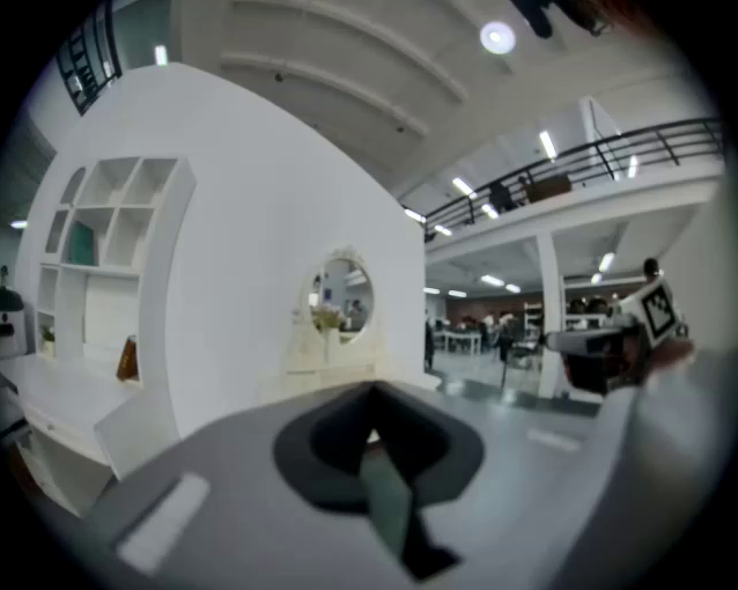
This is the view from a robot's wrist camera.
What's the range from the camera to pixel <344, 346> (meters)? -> ~1.10 m
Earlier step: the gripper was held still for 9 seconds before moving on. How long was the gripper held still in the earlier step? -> 9 seconds
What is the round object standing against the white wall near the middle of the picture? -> It is a mirror in a decorative pale frame.
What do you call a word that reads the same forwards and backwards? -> A palindrome
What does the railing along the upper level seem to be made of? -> The railing seems to be made of dark metal.
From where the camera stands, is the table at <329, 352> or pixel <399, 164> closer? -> the table at <329, 352>
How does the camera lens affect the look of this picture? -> The wide fisheye lens bends straight lines and leaves the corners of the picture black.
